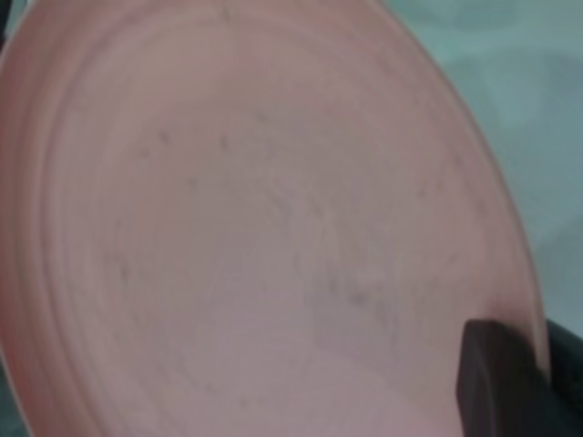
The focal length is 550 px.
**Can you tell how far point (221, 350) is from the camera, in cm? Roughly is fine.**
18 cm

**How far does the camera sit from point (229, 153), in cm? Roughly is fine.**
16 cm

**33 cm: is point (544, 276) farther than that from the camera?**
no

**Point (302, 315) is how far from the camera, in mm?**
157 mm

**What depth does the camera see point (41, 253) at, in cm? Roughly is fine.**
21 cm

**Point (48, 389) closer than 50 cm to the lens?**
yes

